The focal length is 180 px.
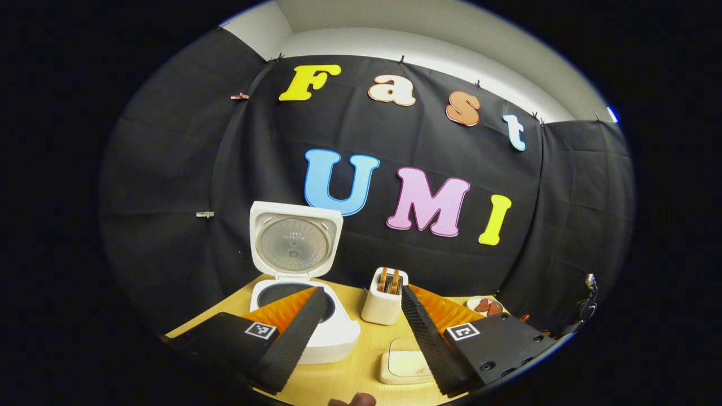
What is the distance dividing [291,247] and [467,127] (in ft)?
3.125

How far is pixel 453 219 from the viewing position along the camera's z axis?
29.45 inches

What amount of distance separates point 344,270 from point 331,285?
99 mm

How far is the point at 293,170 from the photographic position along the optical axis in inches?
29.55

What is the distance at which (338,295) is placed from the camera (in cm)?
67.0

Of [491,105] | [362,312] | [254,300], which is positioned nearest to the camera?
[254,300]

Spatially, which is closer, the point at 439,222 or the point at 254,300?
the point at 254,300

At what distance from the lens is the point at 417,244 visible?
765mm

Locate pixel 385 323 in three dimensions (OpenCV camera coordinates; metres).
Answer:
(0.076, 0.431, 0.465)

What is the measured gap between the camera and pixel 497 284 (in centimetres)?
77.1

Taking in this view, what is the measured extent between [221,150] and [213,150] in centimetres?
5.2

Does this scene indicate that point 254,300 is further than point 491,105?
No

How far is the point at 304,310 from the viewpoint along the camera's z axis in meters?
0.102

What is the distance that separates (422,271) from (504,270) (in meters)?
0.574

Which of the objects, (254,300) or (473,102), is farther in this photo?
(473,102)

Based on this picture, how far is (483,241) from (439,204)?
0.333 metres

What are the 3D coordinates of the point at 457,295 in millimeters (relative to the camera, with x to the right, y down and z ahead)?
(523, 553, 774)

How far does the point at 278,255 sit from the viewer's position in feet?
1.423

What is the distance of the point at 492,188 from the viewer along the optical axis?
0.710m

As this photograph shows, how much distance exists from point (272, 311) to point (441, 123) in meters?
0.935

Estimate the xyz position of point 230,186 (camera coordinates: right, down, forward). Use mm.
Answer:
(-669, -114, 736)

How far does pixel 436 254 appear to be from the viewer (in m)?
0.759

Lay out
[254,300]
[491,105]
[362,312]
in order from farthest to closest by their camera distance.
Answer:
[491,105] > [362,312] > [254,300]
